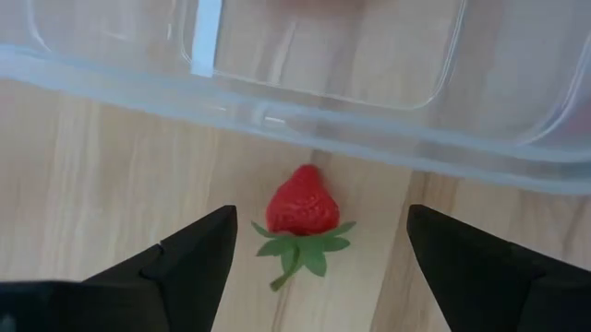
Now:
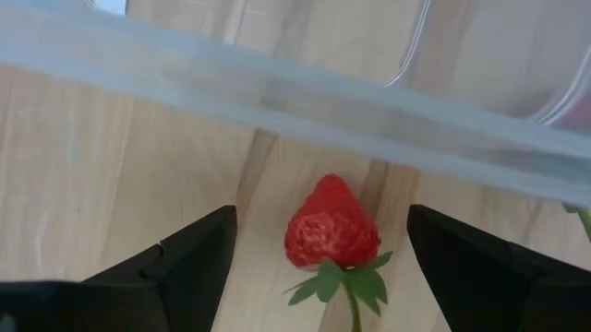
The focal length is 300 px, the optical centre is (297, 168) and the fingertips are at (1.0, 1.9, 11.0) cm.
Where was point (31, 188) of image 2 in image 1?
[148, 197]
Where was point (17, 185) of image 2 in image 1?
[139, 195]
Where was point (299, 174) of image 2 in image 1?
[351, 183]
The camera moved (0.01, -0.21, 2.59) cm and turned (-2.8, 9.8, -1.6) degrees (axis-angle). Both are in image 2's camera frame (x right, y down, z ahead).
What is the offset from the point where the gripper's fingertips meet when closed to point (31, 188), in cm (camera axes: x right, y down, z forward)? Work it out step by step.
In image 1: (148, 197)
Lens distortion: small
With the camera's turn undone = (148, 197) rotated by (2.8, -9.8, 1.6) degrees = (77, 179)
Disparity in x = 77 − 31 = 46 px
Pixels from centre = 77 − 297 = -220 px
Depth = (focal length × move right − pixels from centre × move ahead) ÷ disparity = (300 × 0.01 − (-220) × 2.59) ÷ 46 = (3 − (-569.8)) ÷ 46 = 572.8 ÷ 46 = 12.5 cm
Right of the camera ≈ -11.3 cm
Down from the camera ≈ 0.8 cm
Offset = (right, down, depth) − fingertips = (-11.3, 0.8, 12.5) − (1.0, 1.9, 11.0) = (-12.3, -1.1, 1.5) cm
Between the fingers? no
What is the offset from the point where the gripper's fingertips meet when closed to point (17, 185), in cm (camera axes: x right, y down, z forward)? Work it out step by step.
In image 1: (139, 195)
Lens distortion: small
With the camera's turn undone = (139, 195) rotated by (2.8, -9.8, 1.6) degrees = (66, 177)
Disparity in x = 66 − 17 = 49 px
Pixels from centre = 66 − 297 = -231 px
Depth = (focal length × move right − pixels from centre × move ahead) ÷ disparity = (300 × 0.01 − (-231) × 2.59) ÷ 49 = (3 − (-598.29)) ÷ 49 = 601.29 ÷ 49 = 12.3 cm
Right of the camera ≈ -11.7 cm
Down from the camera ≈ 0.7 cm
Offset = (right, down, depth) − fingertips = (-11.7, 0.7, 12.3) − (1.0, 1.9, 11.0) = (-12.7, -1.2, 1.3) cm
Between the fingers? no
